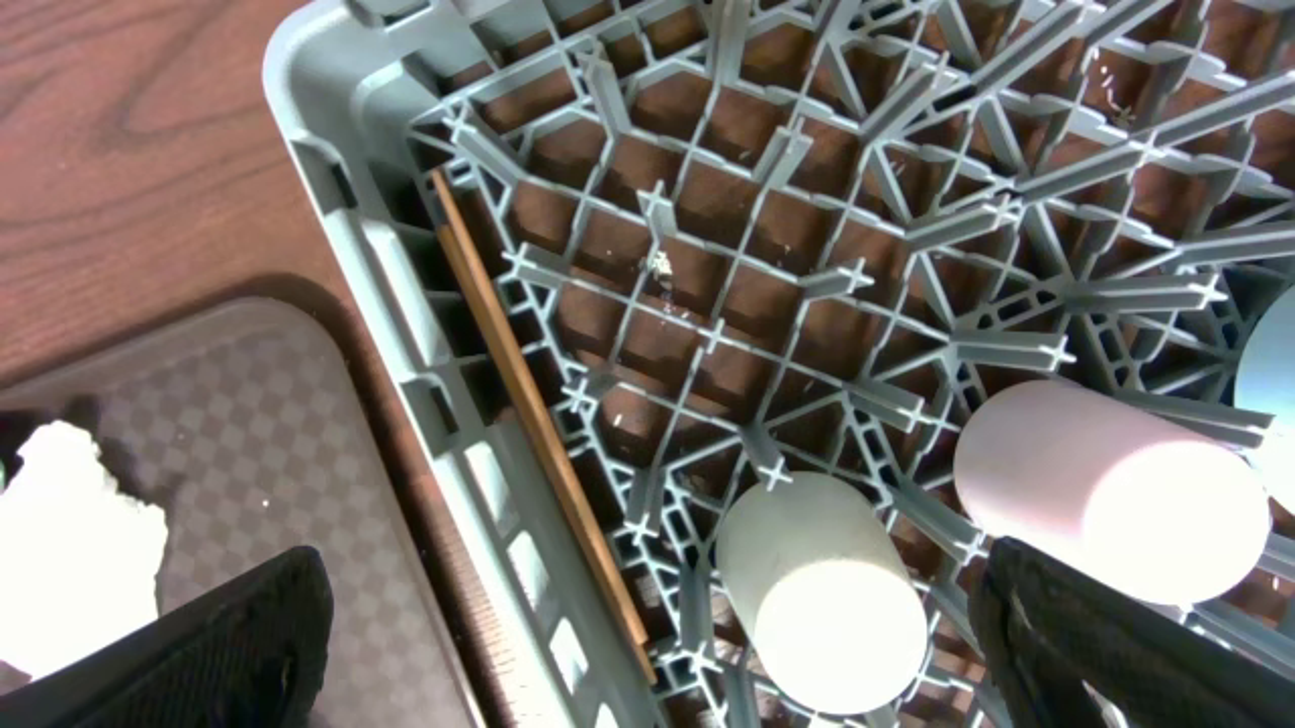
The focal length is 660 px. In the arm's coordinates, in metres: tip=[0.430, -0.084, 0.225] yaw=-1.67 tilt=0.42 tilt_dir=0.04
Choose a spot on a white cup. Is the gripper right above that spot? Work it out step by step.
White cup: pixel (830, 609)
Where the gripper would land: (671, 425)
Error right in the image ≈ 0.055 m
Error up in the image ≈ -0.050 m
Image right, in the arm's axes = (cos(yaw), sin(yaw)) = (cos(-1.67), sin(-1.67)) = (-0.099, -0.995)
Image up, in the arm's axes = (-sin(yaw), cos(yaw)) = (0.995, -0.099)
Move = error right × image right + error up × image up = 0.055 × (-0.099, -0.995) + (-0.050) × (0.995, -0.099) = (-0.055, -0.050) m
Target = tip + move = (0.430, -0.084) + (-0.055, -0.050) = (0.375, -0.134) m
Distance to move = √((-0.055)² + (-0.050)²) = 0.074 m
Lined up (within 0.02 m)? 0.074 ≥ 0.02, so no
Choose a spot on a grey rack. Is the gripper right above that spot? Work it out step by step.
Grey rack: pixel (1117, 300)
Where the gripper would land: (671, 425)
Error right in the image ≈ 0.186 m
Error up in the image ≈ 0.059 m
Image right, in the arm's axes = (cos(yaw), sin(yaw)) = (cos(-1.67), sin(-1.67)) = (-0.099, -0.995)
Image up, in the arm's axes = (-sin(yaw), cos(yaw)) = (0.995, -0.099)
Move = error right × image right + error up × image up = 0.186 × (-0.099, -0.995) + 0.059 × (0.995, -0.099) = (0.040, -0.191) m
Target = tip + move = (0.430, -0.084) + (0.040, -0.191) = (0.470, -0.275) m
Distance to move = √(0.040² + (-0.191)²) = 0.195 m
Lined up (within 0.02 m)? 0.195 ≥ 0.02, so no
